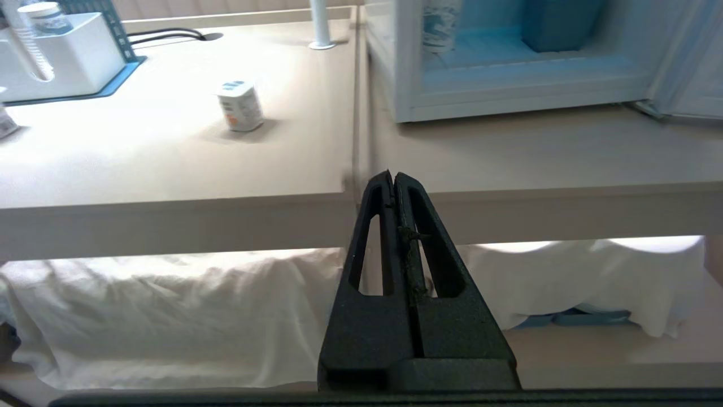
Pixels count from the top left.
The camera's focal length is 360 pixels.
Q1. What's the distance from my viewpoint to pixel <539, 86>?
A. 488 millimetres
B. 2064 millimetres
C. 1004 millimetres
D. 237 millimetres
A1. A.

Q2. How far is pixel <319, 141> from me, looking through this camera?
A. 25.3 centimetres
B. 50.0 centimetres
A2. B.

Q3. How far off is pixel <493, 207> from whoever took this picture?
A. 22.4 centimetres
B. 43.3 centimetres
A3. B.

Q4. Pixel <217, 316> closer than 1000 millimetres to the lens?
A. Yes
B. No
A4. A.

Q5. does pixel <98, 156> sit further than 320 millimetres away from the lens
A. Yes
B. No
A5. A.

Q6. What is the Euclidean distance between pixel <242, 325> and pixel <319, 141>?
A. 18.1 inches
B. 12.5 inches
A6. A.

